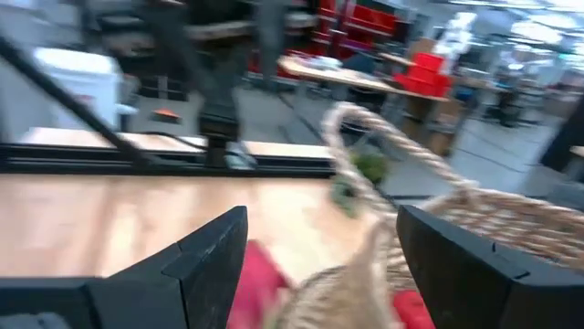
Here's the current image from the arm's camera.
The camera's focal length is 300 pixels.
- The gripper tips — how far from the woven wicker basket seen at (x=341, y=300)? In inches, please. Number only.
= 6.5
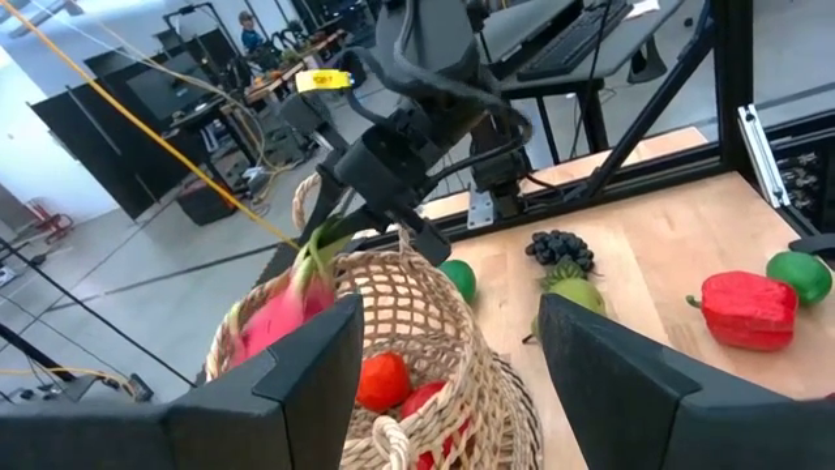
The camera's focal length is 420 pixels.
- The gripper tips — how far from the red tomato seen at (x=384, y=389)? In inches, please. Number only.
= 17.6
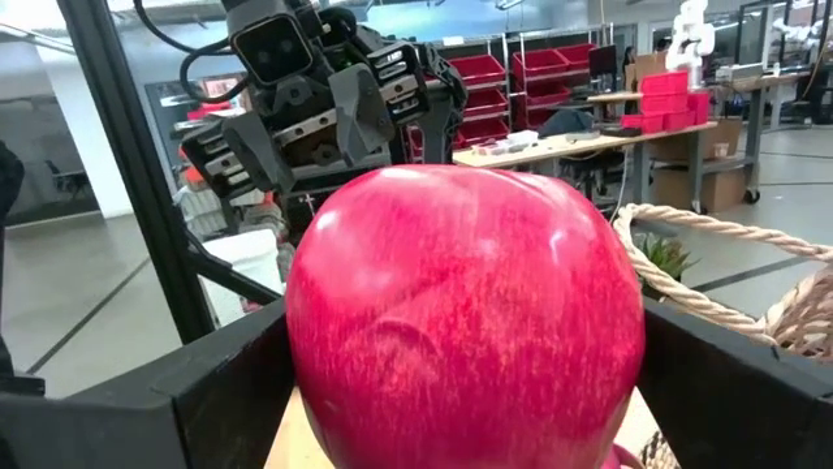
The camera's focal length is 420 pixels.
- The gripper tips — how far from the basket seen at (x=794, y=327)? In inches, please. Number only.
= 12.0
